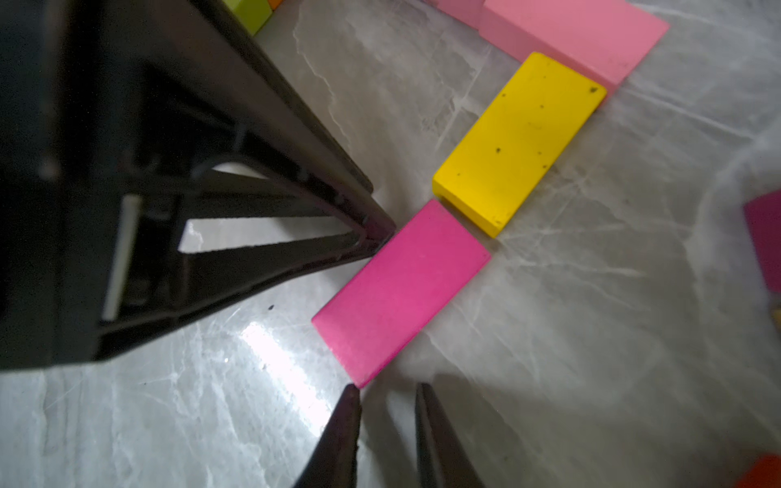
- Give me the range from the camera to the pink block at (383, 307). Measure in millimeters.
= 93
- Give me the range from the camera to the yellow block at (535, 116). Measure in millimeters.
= 97
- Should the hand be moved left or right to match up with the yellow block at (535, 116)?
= right
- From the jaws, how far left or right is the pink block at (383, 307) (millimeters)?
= 2 left
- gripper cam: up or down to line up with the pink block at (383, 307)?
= up
